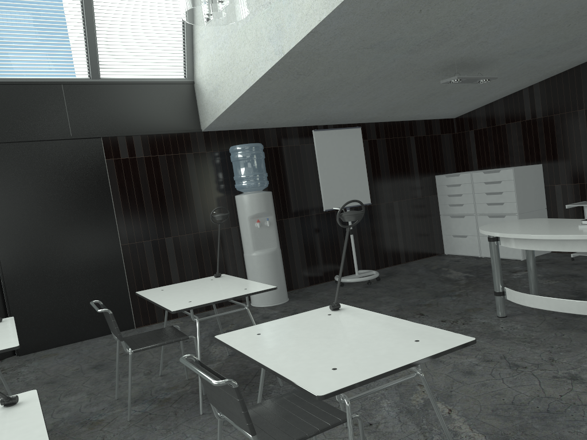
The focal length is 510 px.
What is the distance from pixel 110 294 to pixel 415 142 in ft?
14.9

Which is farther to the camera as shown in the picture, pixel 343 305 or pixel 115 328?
pixel 115 328

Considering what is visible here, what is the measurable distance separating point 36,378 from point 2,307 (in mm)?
1025

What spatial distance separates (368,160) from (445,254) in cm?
192

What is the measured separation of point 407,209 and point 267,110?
2805 mm

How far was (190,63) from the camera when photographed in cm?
553

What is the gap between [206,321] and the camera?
5.22m

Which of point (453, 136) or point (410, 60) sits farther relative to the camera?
point (453, 136)

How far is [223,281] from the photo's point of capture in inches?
146

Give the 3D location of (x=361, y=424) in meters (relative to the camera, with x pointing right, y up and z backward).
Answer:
(0.26, -0.79, -1.95)

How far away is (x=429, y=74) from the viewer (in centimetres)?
522

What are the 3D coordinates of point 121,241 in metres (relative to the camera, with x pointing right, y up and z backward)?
(-1.76, -0.22, -5.18)

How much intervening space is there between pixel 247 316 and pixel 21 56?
3.28 m

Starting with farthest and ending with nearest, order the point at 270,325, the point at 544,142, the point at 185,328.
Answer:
1. the point at 544,142
2. the point at 185,328
3. the point at 270,325

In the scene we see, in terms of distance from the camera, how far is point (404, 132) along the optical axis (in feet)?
23.5

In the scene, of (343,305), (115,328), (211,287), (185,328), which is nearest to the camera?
(343,305)

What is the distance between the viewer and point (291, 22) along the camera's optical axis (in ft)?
12.5

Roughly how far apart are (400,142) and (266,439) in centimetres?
583

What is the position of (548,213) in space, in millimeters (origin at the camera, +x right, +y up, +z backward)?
(3318, 78, -6604)

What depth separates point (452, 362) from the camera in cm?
338

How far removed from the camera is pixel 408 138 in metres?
7.18

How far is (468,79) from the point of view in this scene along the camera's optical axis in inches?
200

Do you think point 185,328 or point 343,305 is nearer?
point 343,305
